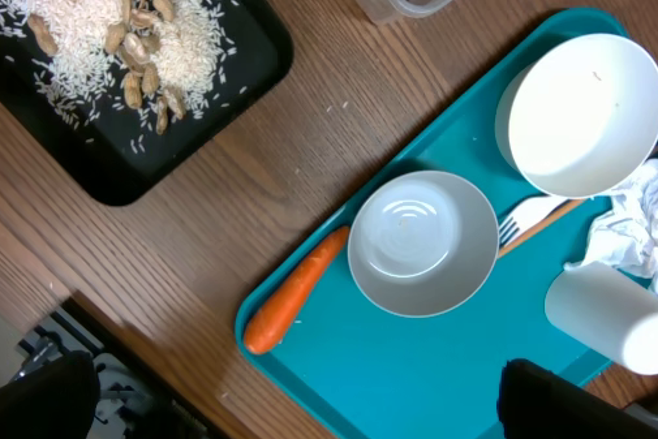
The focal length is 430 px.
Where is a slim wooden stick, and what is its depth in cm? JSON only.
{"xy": [560, 210], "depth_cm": 37.4}
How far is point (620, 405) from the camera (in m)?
0.446
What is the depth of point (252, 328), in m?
0.366
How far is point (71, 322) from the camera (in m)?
0.367
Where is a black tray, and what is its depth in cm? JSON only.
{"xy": [117, 172], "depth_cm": 34.4}
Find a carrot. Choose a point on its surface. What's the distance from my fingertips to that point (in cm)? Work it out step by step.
Where the fingertips would meet: pixel (295, 375), depth ~ 9.5 cm
Carrot: pixel (267, 327), depth ~ 36.0 cm
Ahead = object depth - fingertip depth = 36.0 - 9.5 = 26.5 cm
Right of the fingertips ~ -2.6 cm
Down from the fingertips ~ 5.3 cm
Distance = sqrt(ahead**2 + right**2 + down**2) = sqrt(26.5**2 + (-2.6)**2 + 5.3**2) = 27.1 cm
